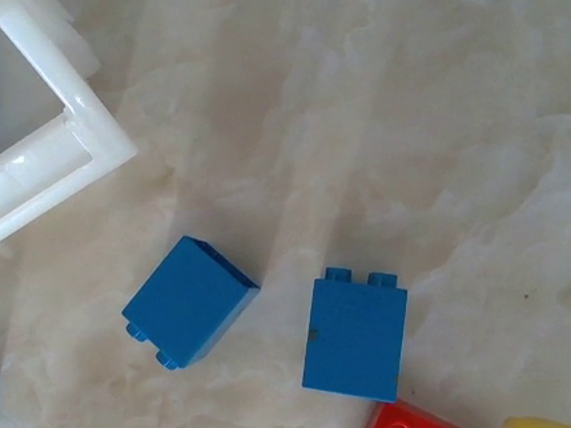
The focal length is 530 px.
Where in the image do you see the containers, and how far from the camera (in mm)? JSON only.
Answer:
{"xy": [61, 144], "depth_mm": 190}

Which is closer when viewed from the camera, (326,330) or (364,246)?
(326,330)

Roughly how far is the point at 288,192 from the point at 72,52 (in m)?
0.103

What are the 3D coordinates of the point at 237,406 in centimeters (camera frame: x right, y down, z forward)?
(-2.0, 8.0, 21.1)

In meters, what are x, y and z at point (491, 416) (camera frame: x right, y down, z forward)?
(0.078, 0.077, 0.201)

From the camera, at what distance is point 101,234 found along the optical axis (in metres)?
0.227

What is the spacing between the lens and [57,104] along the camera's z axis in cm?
23.5

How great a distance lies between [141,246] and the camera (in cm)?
22.5

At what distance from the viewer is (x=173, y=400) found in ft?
0.703

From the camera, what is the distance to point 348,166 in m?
0.220

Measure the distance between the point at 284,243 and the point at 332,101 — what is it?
0.063 m

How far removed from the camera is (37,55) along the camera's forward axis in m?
0.168

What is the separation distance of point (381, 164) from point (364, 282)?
48 millimetres

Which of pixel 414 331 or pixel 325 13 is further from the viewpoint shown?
pixel 325 13

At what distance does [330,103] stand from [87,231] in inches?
4.73

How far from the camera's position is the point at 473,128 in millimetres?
217

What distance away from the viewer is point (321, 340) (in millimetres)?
181
